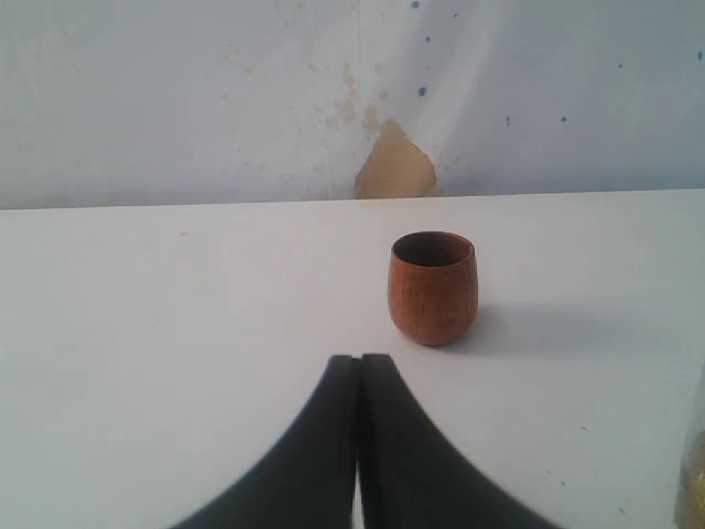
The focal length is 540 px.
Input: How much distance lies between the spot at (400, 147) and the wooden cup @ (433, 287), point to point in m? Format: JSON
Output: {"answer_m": 0.384}
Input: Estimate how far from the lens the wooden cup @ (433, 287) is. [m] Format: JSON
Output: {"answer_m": 0.406}
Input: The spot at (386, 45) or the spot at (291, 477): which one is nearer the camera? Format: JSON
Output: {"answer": "spot at (291, 477)"}
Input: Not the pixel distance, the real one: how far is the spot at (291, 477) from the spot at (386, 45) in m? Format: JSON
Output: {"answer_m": 0.684}
